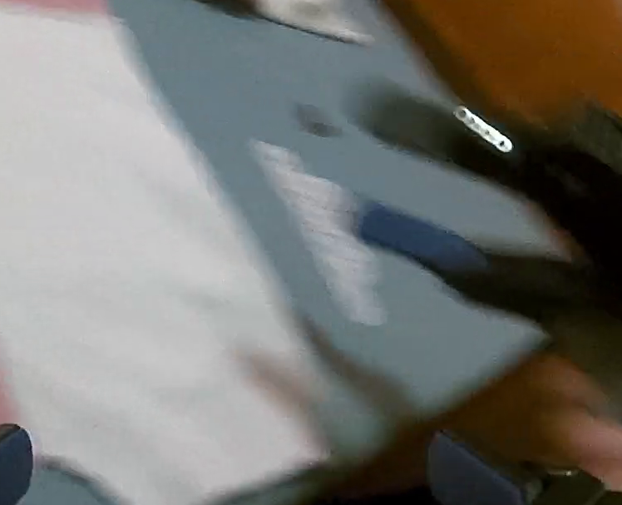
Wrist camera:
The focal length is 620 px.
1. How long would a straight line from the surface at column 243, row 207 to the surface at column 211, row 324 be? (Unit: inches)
3.7 inches
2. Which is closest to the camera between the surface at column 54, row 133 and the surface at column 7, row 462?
The surface at column 7, row 462
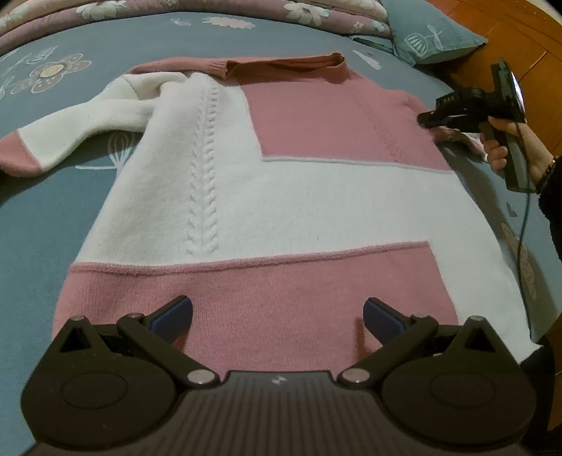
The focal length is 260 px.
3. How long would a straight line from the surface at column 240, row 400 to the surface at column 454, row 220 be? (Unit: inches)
11.4 inches
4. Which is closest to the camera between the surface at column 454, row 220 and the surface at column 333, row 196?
The surface at column 333, row 196
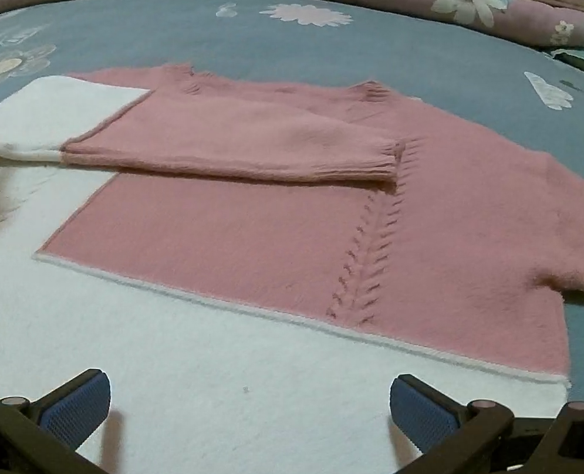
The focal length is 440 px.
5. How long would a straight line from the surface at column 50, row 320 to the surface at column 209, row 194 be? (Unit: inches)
4.8 inches
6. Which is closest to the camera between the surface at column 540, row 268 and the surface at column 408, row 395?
The surface at column 408, row 395
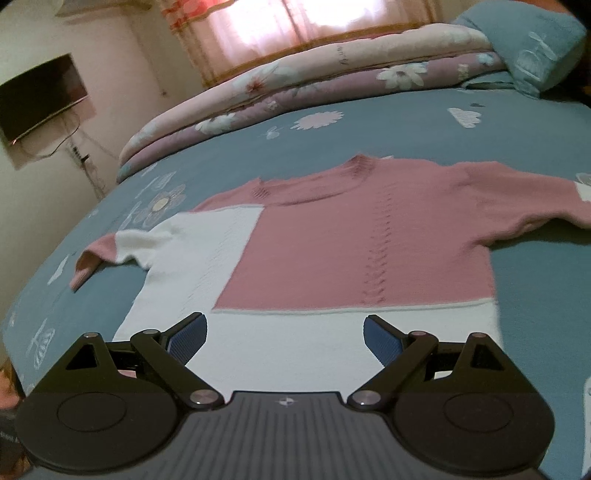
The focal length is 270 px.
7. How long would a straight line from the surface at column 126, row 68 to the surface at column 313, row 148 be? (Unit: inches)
88.9 inches
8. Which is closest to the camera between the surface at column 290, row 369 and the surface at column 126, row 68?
The surface at column 290, row 369
